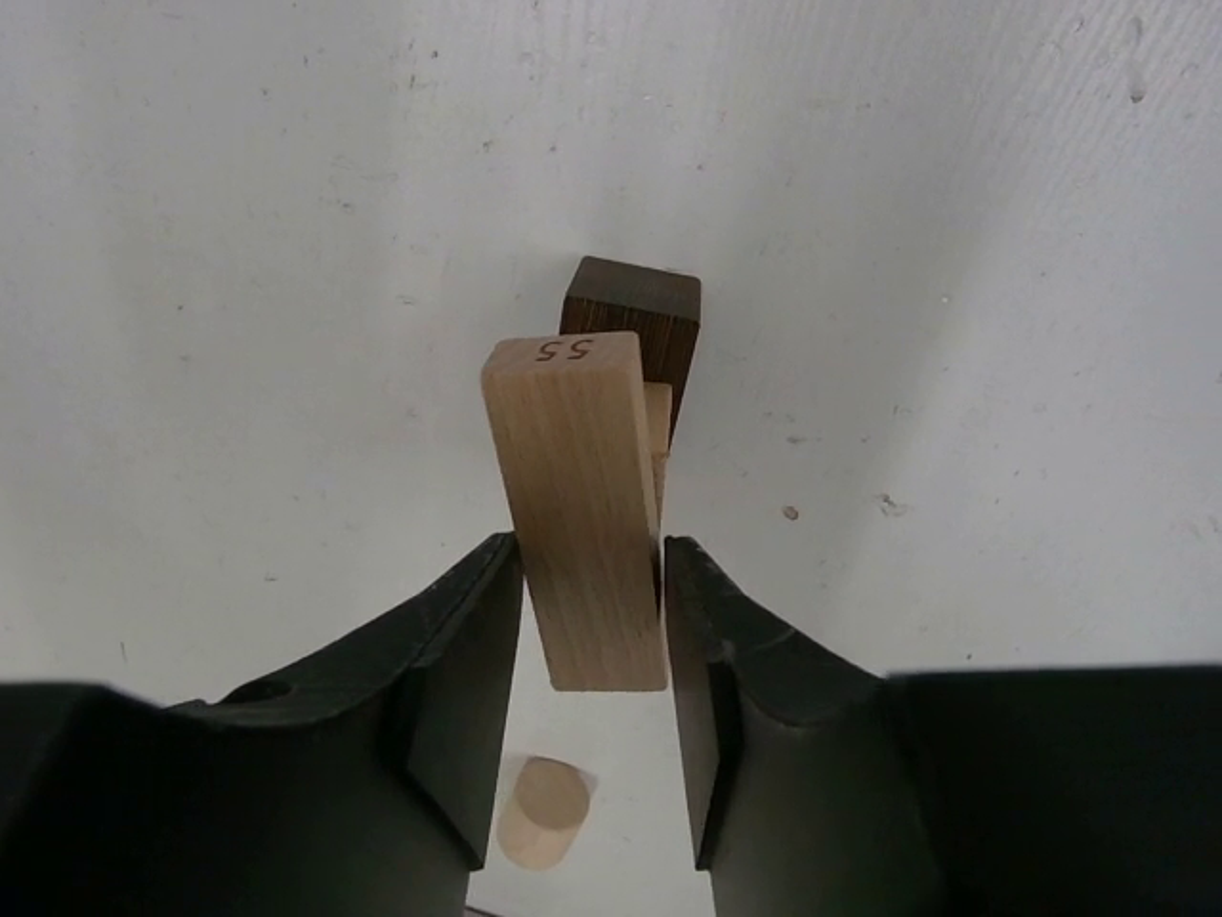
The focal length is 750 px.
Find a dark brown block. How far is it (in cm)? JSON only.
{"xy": [613, 295], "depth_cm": 16.1}
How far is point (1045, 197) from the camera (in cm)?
16.3
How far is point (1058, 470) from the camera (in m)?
0.199
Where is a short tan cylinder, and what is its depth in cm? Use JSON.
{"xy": [545, 812], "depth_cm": 27.1}
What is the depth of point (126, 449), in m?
0.228
